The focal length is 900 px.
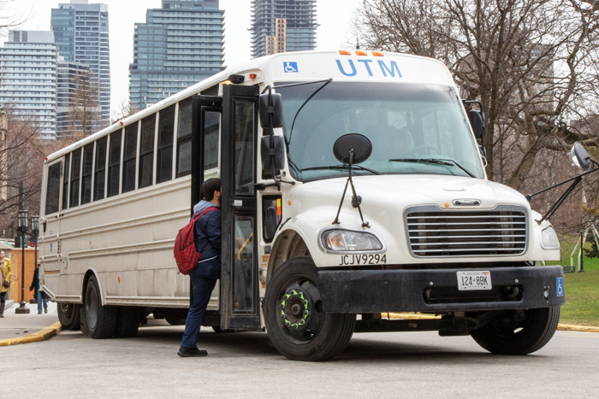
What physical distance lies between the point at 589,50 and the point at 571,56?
0.51 meters

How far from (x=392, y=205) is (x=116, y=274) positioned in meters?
6.06

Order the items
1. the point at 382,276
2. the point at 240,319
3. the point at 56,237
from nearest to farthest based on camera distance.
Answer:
the point at 382,276, the point at 240,319, the point at 56,237

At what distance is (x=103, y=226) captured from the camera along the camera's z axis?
1319 cm

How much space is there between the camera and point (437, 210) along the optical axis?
7.56 meters

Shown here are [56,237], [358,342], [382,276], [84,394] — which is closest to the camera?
[84,394]

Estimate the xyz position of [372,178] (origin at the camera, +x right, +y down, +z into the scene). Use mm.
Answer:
(669, -195, 8266)

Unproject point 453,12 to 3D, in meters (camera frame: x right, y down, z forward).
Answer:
(3.90, -4.76, 22.98)

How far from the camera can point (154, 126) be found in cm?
1166

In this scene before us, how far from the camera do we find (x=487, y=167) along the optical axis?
21.3 metres

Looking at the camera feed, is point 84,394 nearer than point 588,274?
Yes

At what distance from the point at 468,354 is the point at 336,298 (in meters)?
2.23

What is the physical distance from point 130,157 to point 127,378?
575 centimetres

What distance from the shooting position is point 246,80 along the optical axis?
9344 millimetres

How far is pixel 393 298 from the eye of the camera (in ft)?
24.3

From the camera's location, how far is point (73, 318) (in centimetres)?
1514

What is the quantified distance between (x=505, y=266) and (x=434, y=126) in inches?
68.0

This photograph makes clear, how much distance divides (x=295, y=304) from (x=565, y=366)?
7.77ft

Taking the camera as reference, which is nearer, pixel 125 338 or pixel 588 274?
pixel 125 338

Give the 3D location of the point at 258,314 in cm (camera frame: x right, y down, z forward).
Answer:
(-40, 113, 888)

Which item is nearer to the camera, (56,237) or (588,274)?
(56,237)

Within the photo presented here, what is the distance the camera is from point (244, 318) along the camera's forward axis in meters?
8.91

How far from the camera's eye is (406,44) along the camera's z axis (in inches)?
947
